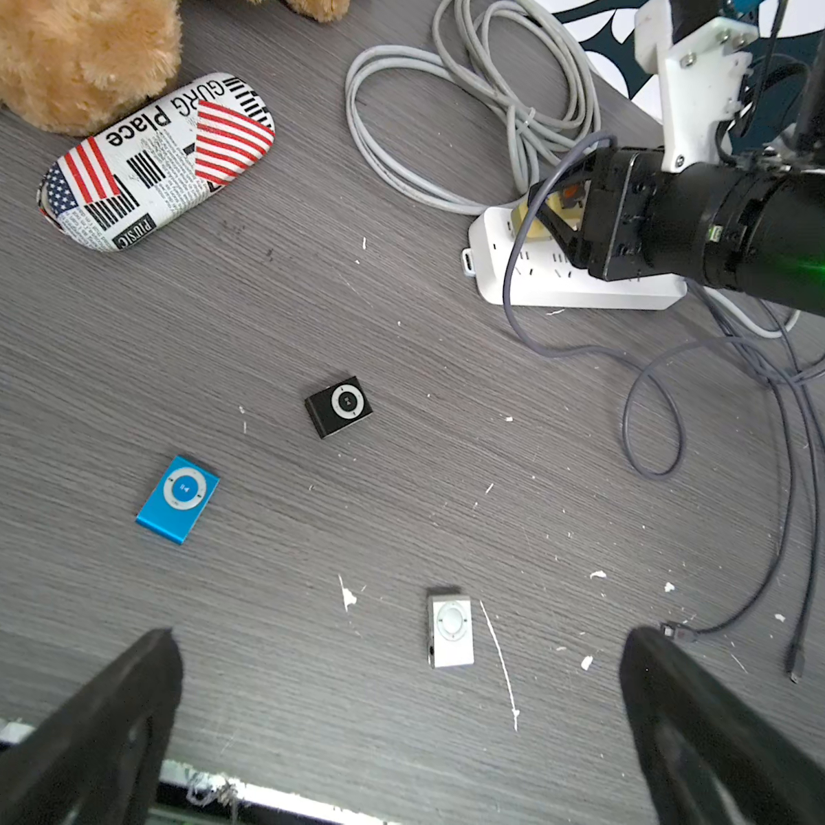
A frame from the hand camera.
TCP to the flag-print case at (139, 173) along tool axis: 9.7 inches.
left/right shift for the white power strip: 5.1 inches right.
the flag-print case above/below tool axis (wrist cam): 3.0 inches up.
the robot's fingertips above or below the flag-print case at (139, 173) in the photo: Below.
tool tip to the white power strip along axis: 12.7 inches.
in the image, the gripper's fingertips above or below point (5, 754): Above.
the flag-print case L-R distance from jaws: 6.1 inches left.
